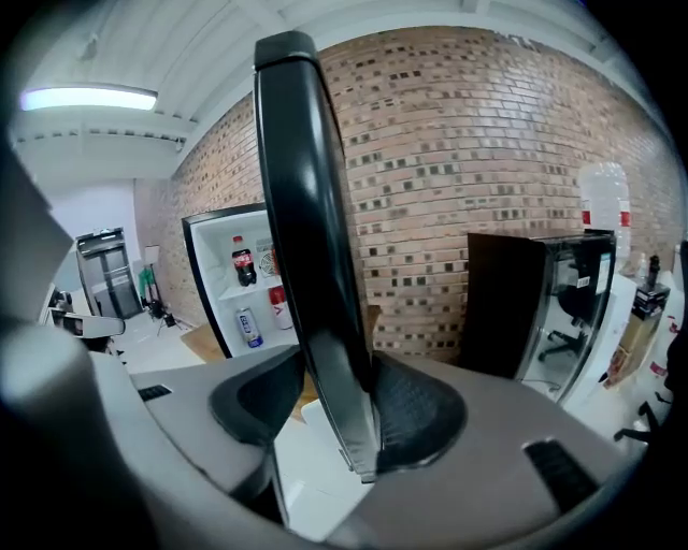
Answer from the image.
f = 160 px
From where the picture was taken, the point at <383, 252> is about 0.846 m away.
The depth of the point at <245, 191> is 1.064 m.
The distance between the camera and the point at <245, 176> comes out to 1.030 m.
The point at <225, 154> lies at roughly 1.051 m from the camera.
